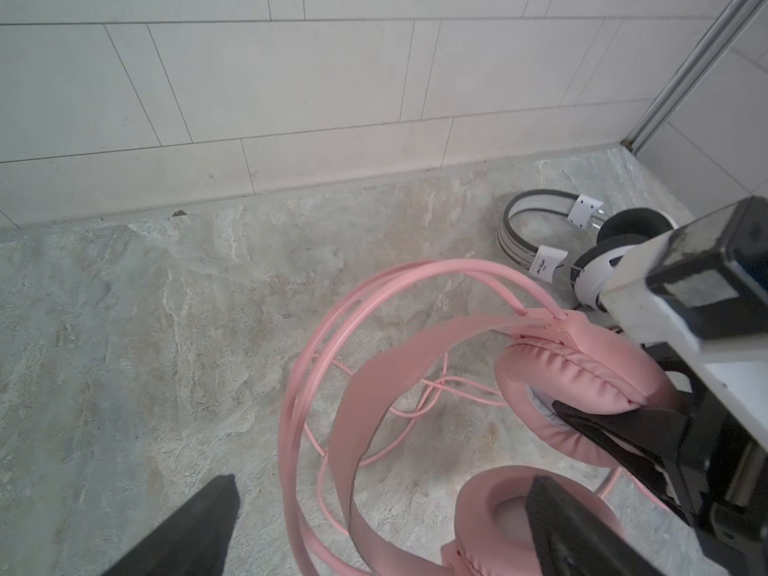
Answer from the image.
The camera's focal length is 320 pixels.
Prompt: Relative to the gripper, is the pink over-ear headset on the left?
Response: nope

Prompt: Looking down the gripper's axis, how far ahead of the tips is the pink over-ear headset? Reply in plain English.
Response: Moving straight along its axis, the tool tip reaches the level of the pink over-ear headset after 8.1 cm.

